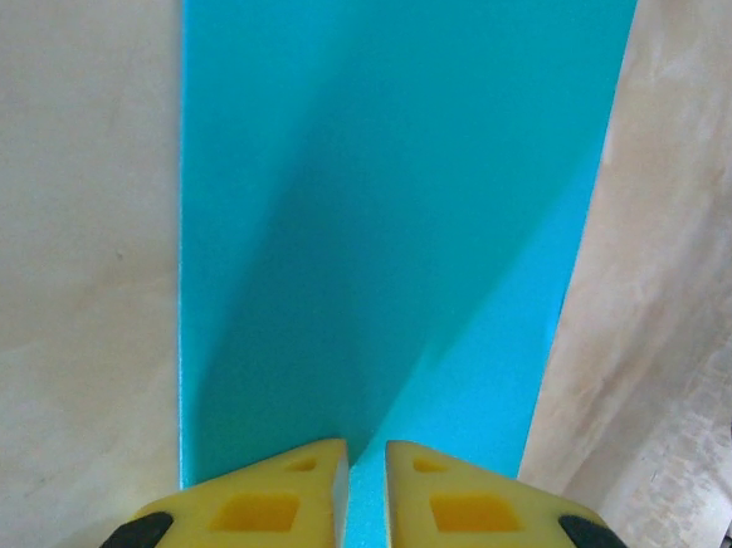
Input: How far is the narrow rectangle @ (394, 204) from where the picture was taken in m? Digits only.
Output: 0.082
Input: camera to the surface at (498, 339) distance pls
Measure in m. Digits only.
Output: 0.114
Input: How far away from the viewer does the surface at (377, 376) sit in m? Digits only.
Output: 0.092
